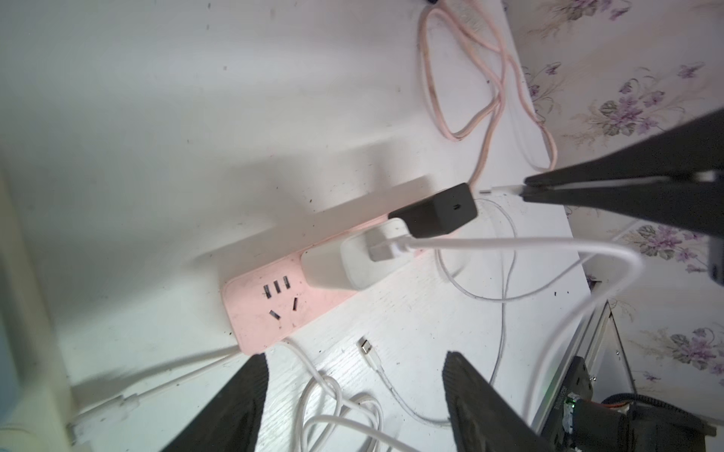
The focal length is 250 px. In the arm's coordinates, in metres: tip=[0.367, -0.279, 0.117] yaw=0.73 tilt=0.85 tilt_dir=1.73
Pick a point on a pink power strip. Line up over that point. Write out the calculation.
Pink power strip: pixel (272, 303)
Going straight down, the gripper lands at: (293, 332)
Offset right in the picture ≈ -0.014 m
Offset up in the picture ≈ 0.018 m
Picture right, in the arm's axes = (cos(yaw), sin(yaw)) = (cos(0.73), sin(0.73)) = (0.745, 0.667)
Picture up, in the arm's axes = (-sin(yaw), cos(yaw)) = (-0.667, 0.745)
Move = offset right · picture right + offset up · picture up = -0.014 · (0.745, 0.667) + 0.018 · (-0.667, 0.745) = (-0.022, 0.004) m
New position = tip + move = (0.367, -0.279) + (-0.022, 0.004) = (0.345, -0.275) m
Length of the move = √((-0.022)² + 0.004²) = 0.022 m
Already lined up (within 0.02 m)? 0.022 ≥ 0.02, so no
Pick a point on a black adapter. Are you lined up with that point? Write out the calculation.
Black adapter: pixel (436, 215)
Going straight down, the gripper lands at: (293, 332)
Offset right in the picture ≈ 0.081 m
Offset up in the picture ≈ 0.071 m
Picture right, in the arm's axes = (cos(yaw), sin(yaw)) = (cos(0.73), sin(0.73)) = (0.745, 0.667)
Picture up, in the arm's axes = (-sin(yaw), cos(yaw)) = (-0.667, 0.745)
Move = offset right · picture right + offset up · picture up = 0.081 · (0.745, 0.667) + 0.071 · (-0.667, 0.745) = (0.013, 0.107) m
New position = tip + move = (0.367, -0.279) + (0.013, 0.107) = (0.380, -0.172) m
Length of the move = √(0.013² + 0.107²) = 0.108 m
Lined up (within 0.02 m)? 0.108 ≥ 0.02, so no
